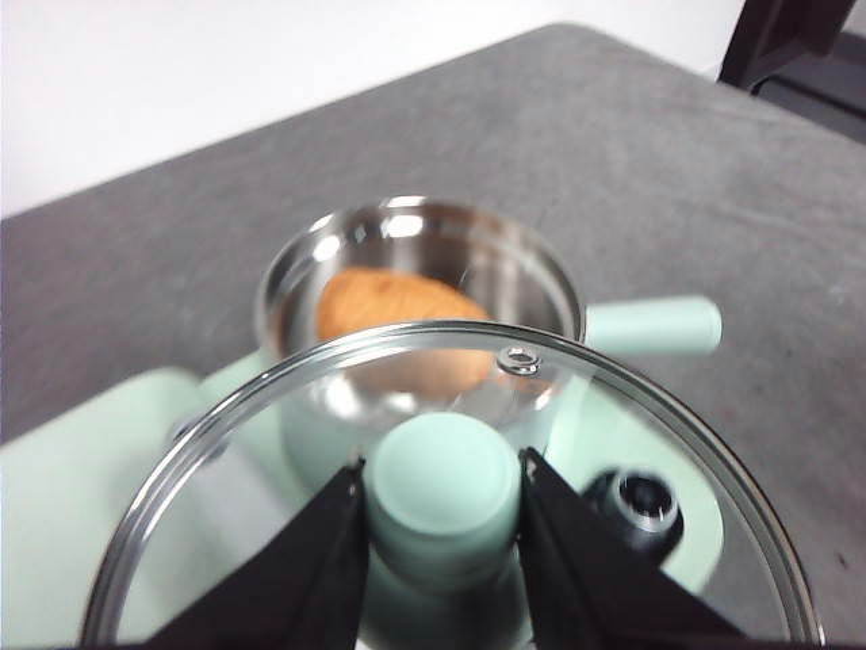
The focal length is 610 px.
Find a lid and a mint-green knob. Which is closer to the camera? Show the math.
Lid: pixel (241, 500), depth ≈ 16.5 cm
Mint-green knob: pixel (443, 474), depth ≈ 10.9 cm
Compare the depths: 10.9 < 16.5
Answer: mint-green knob
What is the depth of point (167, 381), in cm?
32.5
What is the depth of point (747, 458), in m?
0.41
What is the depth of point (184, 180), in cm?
58.4
